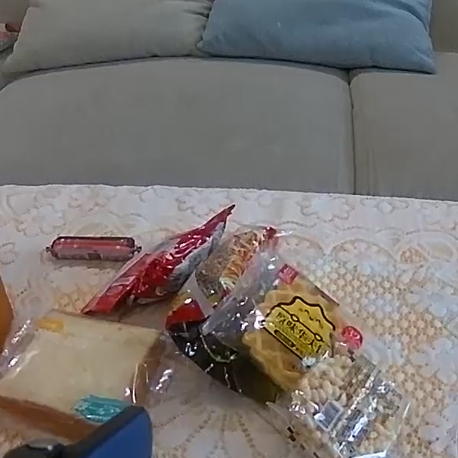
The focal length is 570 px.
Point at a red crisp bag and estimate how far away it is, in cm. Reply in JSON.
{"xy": [154, 274], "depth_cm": 43.8}
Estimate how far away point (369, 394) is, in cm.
38.0
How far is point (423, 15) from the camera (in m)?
1.00
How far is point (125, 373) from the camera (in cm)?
39.6
